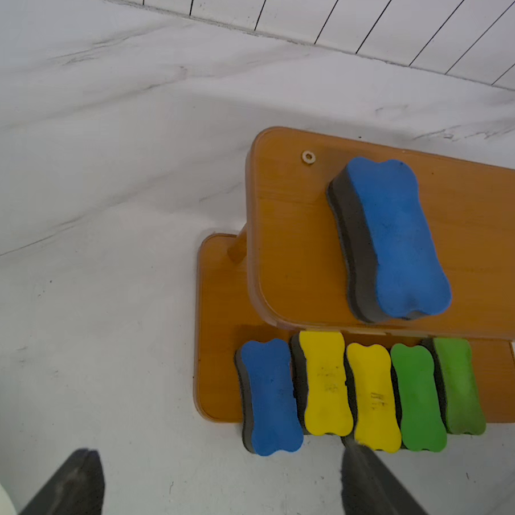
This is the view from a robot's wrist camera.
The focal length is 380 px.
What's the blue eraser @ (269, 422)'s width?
3.6 centimeters
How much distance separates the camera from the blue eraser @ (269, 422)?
25.6 centimeters
